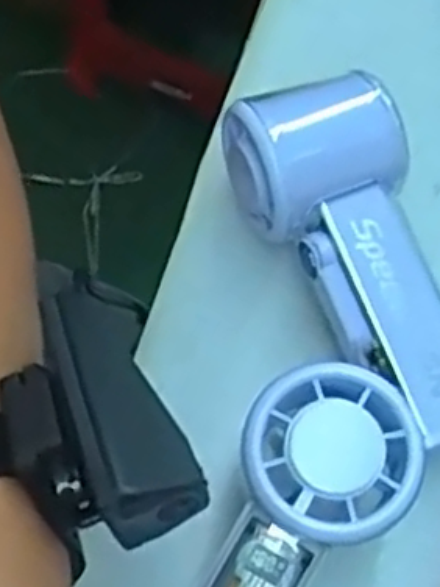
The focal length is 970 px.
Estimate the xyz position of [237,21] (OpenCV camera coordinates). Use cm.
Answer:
(2.1, -31.8, 113.5)

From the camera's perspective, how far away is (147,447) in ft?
0.84

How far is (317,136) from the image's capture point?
0.36 m

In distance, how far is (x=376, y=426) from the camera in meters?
0.32

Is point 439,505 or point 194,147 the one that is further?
point 194,147

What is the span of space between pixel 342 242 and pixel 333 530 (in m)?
0.11

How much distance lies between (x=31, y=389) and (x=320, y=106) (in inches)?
6.51

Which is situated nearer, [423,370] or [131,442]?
[131,442]

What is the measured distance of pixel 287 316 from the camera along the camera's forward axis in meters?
0.39

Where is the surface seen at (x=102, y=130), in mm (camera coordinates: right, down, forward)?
(-160, -222, 1319)

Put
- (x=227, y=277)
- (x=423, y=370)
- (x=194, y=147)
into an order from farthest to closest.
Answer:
1. (x=194, y=147)
2. (x=227, y=277)
3. (x=423, y=370)

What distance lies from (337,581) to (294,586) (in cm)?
3.9

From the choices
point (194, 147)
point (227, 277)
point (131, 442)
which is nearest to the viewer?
point (131, 442)

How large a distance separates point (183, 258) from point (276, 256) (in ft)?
0.14

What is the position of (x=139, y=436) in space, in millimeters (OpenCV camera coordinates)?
(-21, 38, 257)

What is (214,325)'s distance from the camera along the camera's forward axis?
399 mm

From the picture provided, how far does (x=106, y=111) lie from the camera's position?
4.290 ft

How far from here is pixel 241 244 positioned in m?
0.40

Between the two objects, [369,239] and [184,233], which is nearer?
[369,239]

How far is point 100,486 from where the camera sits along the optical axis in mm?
247

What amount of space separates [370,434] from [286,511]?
0.121 ft

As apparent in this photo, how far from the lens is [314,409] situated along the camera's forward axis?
317 mm

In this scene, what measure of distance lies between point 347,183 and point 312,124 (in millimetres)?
29
